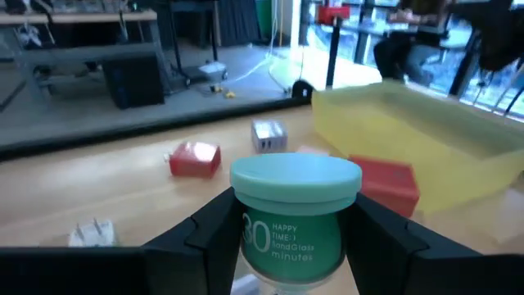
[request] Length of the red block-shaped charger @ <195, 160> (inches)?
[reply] about 2.6 in
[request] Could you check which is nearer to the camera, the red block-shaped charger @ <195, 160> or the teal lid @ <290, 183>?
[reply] the teal lid
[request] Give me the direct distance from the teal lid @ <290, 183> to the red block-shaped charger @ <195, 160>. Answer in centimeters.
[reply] about 28.0 cm
